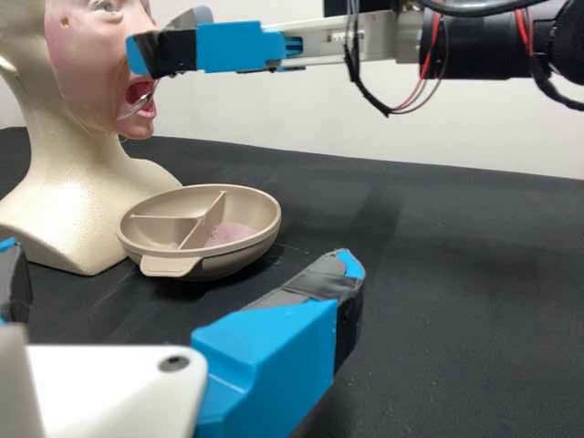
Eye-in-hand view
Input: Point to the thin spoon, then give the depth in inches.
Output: (140,102), 16 in
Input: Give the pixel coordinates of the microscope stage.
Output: no microscope stage in view
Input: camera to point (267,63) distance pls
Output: 13 in
